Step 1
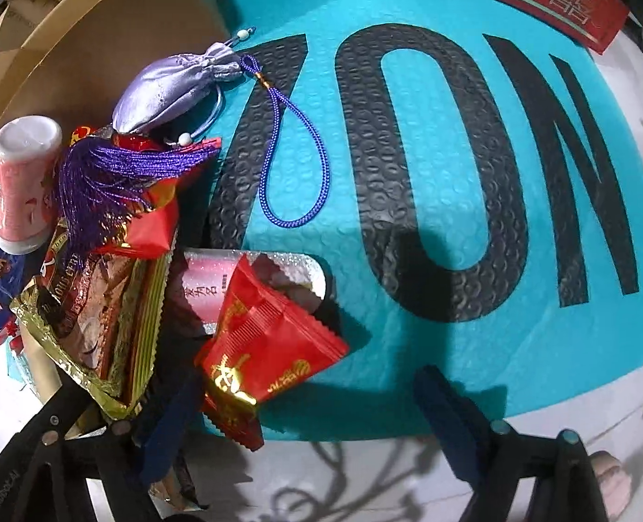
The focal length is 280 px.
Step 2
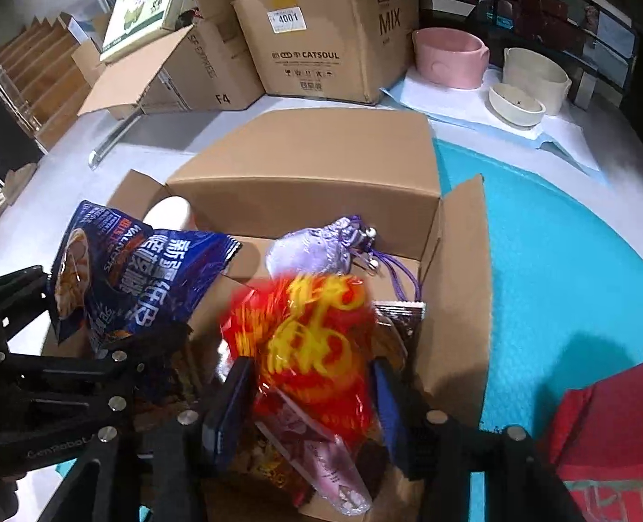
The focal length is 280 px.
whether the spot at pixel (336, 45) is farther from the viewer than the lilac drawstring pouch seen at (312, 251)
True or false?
True
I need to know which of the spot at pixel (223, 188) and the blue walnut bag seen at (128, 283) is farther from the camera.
The spot at pixel (223, 188)
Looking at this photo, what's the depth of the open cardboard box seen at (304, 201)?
8.3 inches
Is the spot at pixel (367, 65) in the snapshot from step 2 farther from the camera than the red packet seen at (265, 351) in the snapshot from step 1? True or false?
True
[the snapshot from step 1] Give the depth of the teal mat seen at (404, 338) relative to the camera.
4.4 inches
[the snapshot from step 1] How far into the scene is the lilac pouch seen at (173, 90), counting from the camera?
4.1 inches
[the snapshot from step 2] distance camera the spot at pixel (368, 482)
5.9 inches
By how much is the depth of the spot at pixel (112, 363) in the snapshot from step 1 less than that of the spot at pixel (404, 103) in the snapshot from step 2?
11.5 inches
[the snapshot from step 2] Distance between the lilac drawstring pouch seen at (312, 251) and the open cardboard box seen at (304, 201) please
1.7 inches
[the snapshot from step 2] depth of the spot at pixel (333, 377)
4.6 inches
